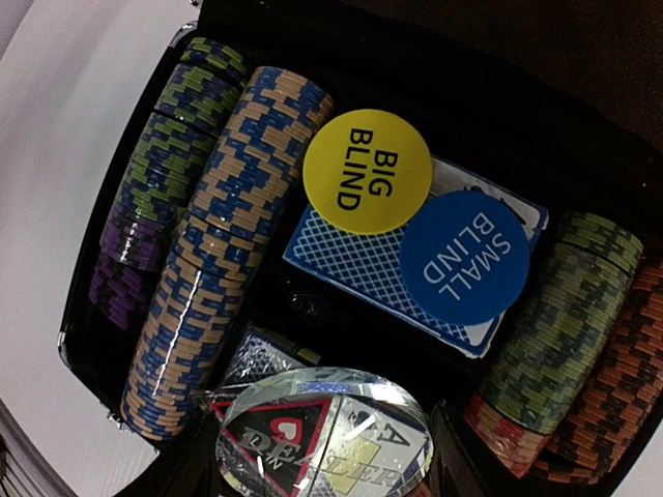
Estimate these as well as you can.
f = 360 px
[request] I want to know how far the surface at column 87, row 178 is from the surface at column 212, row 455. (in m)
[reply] 0.217
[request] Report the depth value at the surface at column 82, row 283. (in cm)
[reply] 16.5
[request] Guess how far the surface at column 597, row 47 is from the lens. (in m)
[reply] 0.086
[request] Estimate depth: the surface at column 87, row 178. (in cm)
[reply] 20.7
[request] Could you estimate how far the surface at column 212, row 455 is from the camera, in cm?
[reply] 7.2
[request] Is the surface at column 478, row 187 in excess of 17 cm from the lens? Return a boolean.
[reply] False
